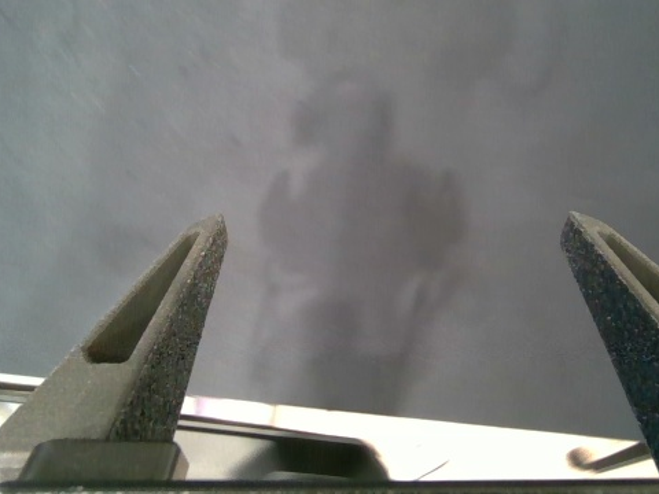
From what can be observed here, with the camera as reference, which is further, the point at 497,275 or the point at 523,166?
the point at 497,275

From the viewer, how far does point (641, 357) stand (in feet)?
0.283

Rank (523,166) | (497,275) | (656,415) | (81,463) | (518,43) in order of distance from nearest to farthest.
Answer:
1. (81,463)
2. (656,415)
3. (518,43)
4. (523,166)
5. (497,275)

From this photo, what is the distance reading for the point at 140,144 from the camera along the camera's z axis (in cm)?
27.4

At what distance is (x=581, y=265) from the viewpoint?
0.112 m

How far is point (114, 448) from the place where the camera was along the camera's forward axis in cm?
6.3

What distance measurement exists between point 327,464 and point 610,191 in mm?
307

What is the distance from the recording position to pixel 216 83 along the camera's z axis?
262 mm

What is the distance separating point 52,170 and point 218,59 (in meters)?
0.124

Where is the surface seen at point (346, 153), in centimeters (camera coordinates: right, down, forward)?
(1.1, -5.8, 27.3)

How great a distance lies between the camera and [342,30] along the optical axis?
0.251 metres

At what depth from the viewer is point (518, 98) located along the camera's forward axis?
10.23 inches

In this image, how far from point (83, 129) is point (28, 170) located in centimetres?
4.5

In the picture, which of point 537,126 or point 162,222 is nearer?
point 537,126

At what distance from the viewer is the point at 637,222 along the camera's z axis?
0.930 ft

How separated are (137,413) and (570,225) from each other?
11.1 cm

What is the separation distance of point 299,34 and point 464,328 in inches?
8.61

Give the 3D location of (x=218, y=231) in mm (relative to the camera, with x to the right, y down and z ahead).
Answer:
(-30, -4, 123)

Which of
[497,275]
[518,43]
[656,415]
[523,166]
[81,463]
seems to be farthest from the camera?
[497,275]

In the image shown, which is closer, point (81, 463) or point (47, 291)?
point (81, 463)

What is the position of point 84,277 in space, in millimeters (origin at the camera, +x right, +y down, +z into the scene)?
(-163, 21, 304)

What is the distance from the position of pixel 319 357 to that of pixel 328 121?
16.4 centimetres

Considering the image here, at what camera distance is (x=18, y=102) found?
267mm
